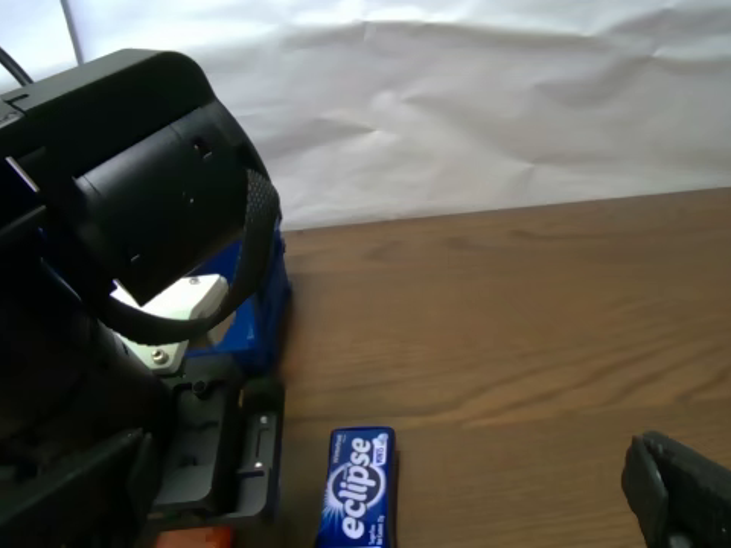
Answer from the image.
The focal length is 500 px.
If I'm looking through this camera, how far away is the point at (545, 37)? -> That's 20.5 inches.
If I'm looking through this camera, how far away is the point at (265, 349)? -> That's 14.7 inches.
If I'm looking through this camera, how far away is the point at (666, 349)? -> That's 14.2 inches.
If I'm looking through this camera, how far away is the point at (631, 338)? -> That's 14.8 inches.
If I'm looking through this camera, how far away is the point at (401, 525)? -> That's 10.5 inches.
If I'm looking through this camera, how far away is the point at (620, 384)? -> That's 13.2 inches.
